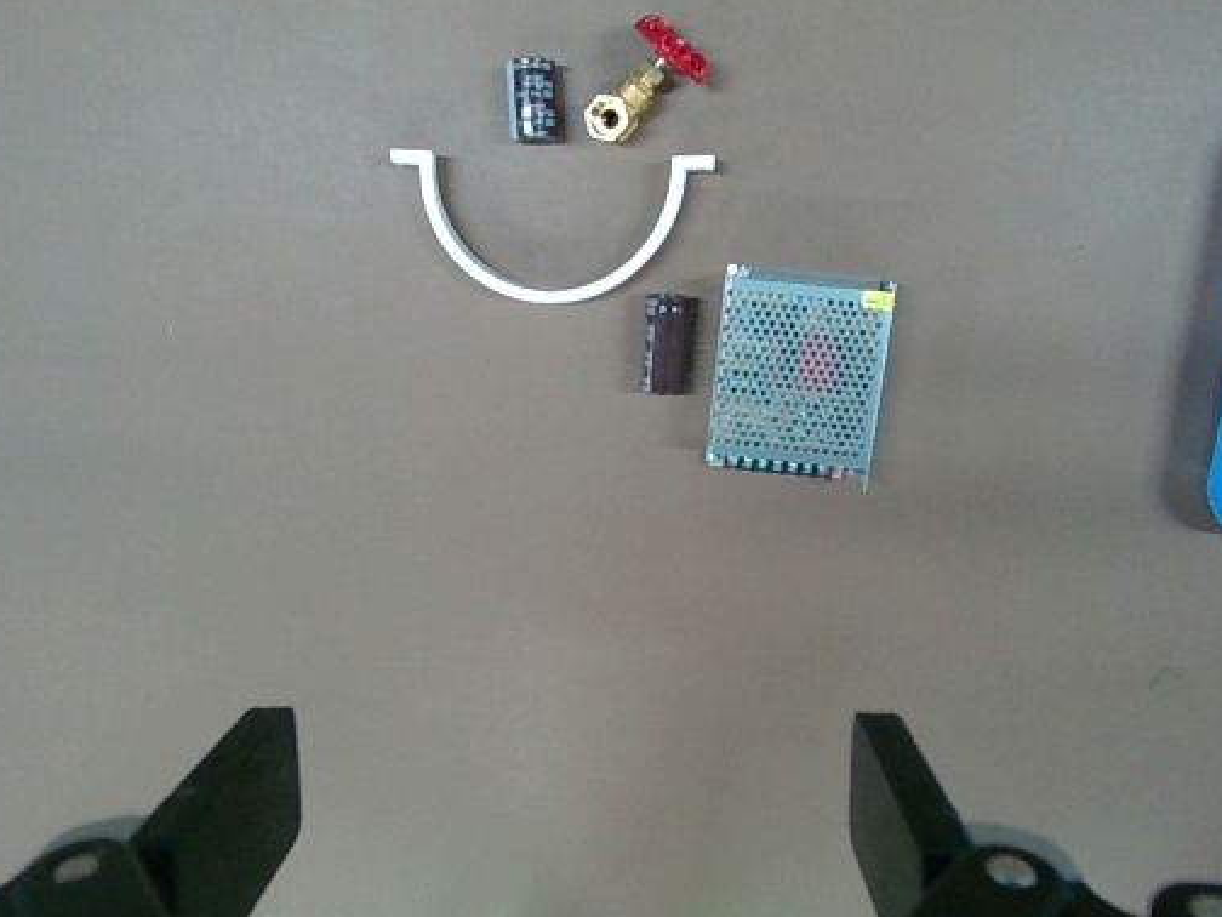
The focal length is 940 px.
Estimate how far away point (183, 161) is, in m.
0.60
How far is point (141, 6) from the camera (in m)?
0.58
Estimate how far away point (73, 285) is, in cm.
62.1
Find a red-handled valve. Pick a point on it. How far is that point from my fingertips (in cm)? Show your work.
Where the fingertips would meet: pixel (574, 763), depth ≈ 16.4 cm
Red-handled valve: pixel (612, 117), depth ≈ 56.7 cm
Forward = object depth - fingertip depth = 56.7 - 16.4 = 40.3 cm
Right of the fingertips ≈ -0.2 cm
Down from the fingertips ≈ -23.8 cm
Total distance = √(forward² + right² + down²) = √(40.3² + (-0.2)² + (-23.8)²) = 46.8 cm
